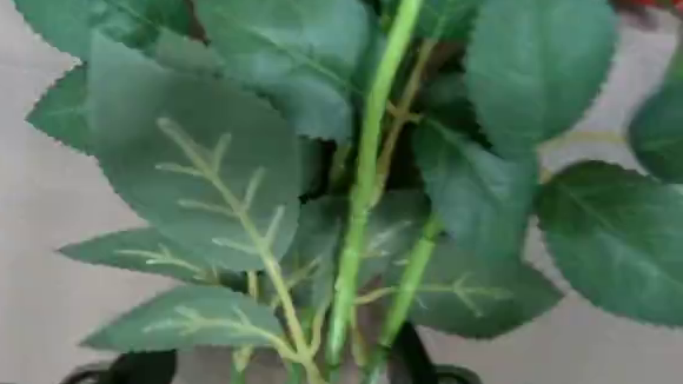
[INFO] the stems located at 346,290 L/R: Right
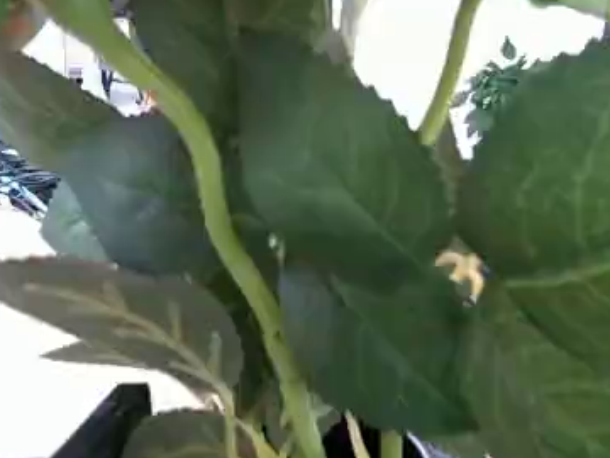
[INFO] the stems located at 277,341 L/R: Left
